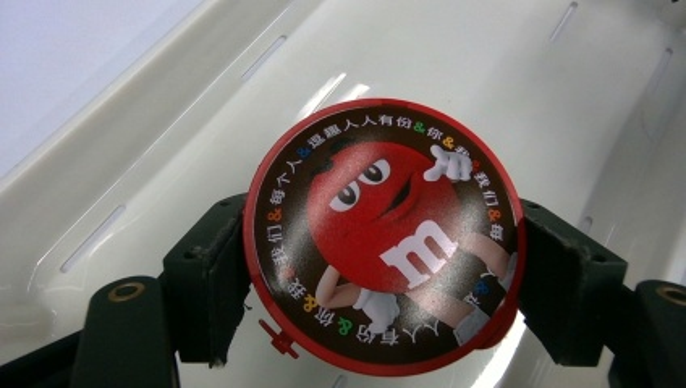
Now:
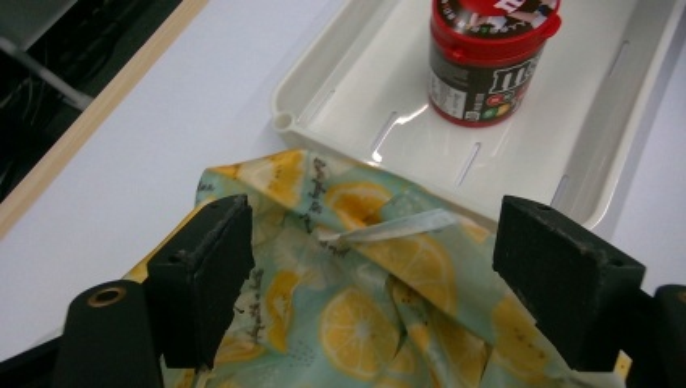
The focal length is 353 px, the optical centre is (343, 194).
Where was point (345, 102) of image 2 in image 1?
[142, 230]
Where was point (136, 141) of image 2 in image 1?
out of view
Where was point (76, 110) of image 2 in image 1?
out of view
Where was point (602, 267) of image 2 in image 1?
on the gripper
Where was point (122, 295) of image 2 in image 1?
on the gripper
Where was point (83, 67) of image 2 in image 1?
out of view
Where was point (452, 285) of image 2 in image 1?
out of view
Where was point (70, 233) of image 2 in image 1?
out of view
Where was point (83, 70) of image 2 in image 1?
out of view
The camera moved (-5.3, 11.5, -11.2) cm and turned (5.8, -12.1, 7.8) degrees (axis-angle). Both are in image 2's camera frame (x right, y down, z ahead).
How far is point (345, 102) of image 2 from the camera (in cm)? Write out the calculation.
Match in image 1: (142, 230)
Lens distortion: small
Corrected for the turn = (142, 230) rotated by (-5.8, 12.1, -7.8) degrees = (237, 282)
Parallax in y = 282 - 102 = 180 px
Pixels from centre = 282 - 194 = 88 px
Depth = (focal length × move down - pixels from centre × move ahead) / parallax = (353 × 11.5 - 88 × (-11.2)) / 180 = (4059.5 - (-985.6)) / 180 = 5045.1 / 180 = 28.0 cm
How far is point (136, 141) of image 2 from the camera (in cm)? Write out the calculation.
Match in image 1: out of view, so can't triangulate
Depth ≈ 30.9 cm
